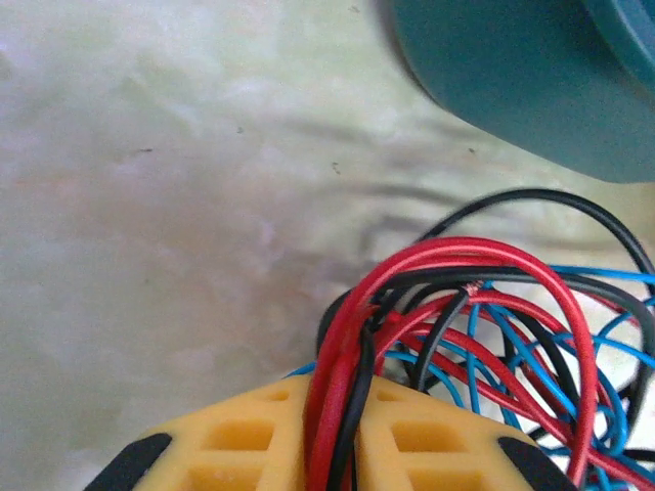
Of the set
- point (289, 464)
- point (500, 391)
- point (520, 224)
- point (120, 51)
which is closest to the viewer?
point (289, 464)

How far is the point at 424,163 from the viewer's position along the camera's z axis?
130 mm

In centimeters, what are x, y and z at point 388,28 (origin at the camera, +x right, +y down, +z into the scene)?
(1.9, -6.7, 12.3)

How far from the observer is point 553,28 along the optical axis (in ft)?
0.254

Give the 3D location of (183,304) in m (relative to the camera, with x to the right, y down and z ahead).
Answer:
(-0.036, 0.015, 0.100)

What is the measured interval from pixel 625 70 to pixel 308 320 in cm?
9.0

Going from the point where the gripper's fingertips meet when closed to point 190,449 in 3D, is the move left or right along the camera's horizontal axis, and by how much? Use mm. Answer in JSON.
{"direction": "left", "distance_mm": 22}

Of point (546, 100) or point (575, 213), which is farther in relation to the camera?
point (575, 213)

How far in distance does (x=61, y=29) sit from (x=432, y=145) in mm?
103

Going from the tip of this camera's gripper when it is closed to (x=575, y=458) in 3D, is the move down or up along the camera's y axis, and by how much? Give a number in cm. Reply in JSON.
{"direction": "down", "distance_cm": 2.0}

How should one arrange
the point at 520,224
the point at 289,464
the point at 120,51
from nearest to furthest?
the point at 289,464 → the point at 120,51 → the point at 520,224

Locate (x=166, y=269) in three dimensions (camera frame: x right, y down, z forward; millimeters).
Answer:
(-39, 6, 98)

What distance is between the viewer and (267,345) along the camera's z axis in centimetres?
10.9

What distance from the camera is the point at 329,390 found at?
7.1 cm

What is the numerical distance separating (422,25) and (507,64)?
2.7 cm

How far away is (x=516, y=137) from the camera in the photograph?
0.128 m

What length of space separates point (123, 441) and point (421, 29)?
0.128 m

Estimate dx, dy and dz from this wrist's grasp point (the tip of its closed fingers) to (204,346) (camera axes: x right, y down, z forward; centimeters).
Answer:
(-3.2, -0.4, 0.7)

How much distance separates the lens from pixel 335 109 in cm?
11.6

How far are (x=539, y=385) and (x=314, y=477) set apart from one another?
0.267 ft

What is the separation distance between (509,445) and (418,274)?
0.038 metres

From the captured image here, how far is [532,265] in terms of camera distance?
84 mm

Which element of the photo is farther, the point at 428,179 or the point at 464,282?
the point at 428,179

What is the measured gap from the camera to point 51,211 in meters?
0.088

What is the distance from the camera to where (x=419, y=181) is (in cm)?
12.9

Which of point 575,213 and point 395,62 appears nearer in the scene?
point 395,62

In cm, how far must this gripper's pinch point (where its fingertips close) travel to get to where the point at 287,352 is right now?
2.0
